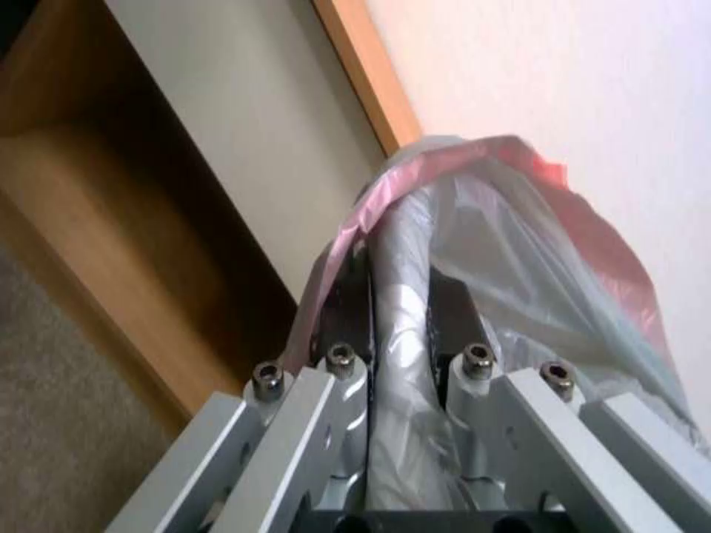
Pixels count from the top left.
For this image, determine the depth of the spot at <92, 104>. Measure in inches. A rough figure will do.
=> Close to 19 inches.
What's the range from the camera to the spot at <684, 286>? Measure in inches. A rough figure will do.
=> The spot at <684, 286> sits about 27 inches away.
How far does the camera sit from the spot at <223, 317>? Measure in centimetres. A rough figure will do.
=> I'd estimate 57 centimetres.
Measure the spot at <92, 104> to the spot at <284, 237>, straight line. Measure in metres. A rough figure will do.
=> Best guess: 0.34 metres.
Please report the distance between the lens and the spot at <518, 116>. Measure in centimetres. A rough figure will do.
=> Looks like 61 centimetres.
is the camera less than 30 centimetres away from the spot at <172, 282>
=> No.
